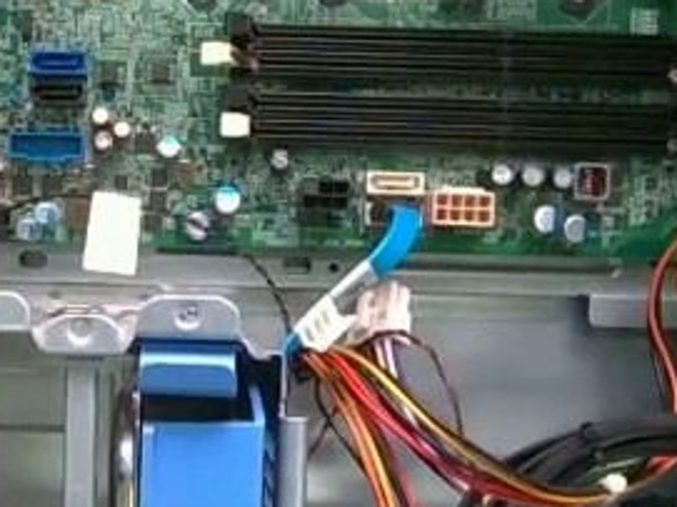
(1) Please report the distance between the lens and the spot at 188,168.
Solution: 30.5 cm
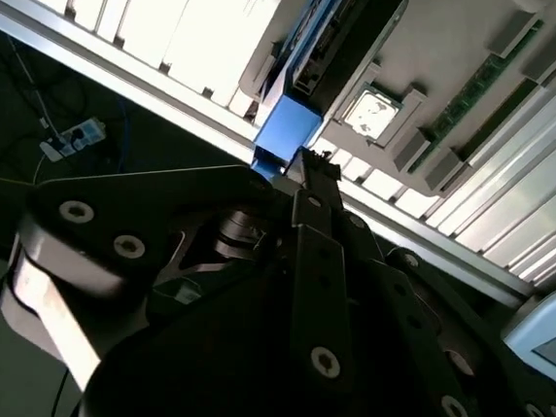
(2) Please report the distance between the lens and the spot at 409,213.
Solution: 37.9 cm
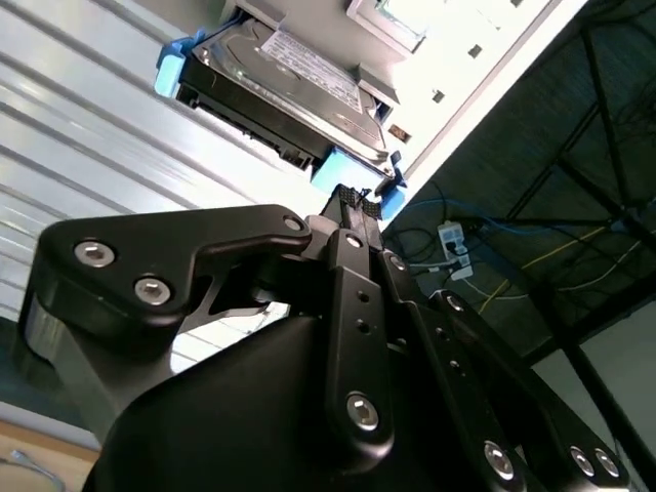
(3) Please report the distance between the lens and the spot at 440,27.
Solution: 27.4 cm
